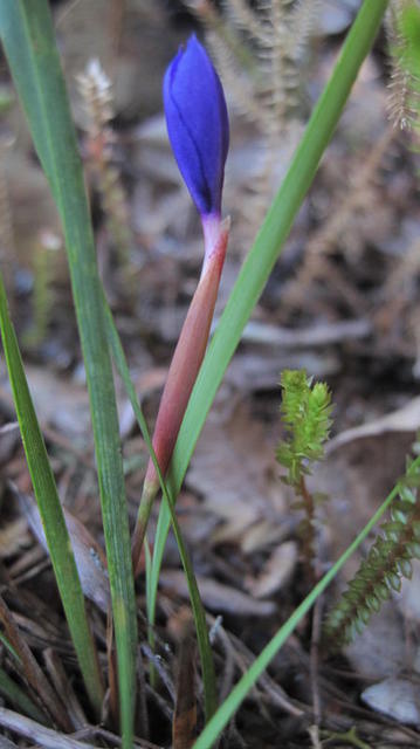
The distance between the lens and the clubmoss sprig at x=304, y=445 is 162 mm.
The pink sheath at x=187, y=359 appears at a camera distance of 161 mm.
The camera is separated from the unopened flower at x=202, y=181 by 159 mm.
